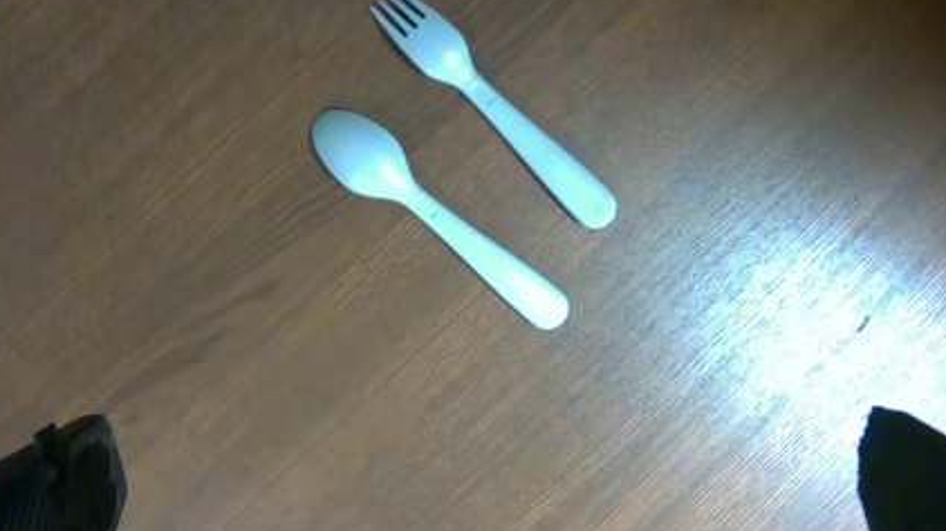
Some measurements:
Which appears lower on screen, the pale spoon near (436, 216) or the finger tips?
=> the finger tips
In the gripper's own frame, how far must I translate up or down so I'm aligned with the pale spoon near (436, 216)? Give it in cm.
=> down by 9.3cm
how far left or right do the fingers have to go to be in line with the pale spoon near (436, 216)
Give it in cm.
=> left by 1.9cm
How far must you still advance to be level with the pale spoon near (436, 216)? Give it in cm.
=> roughly 25.6cm
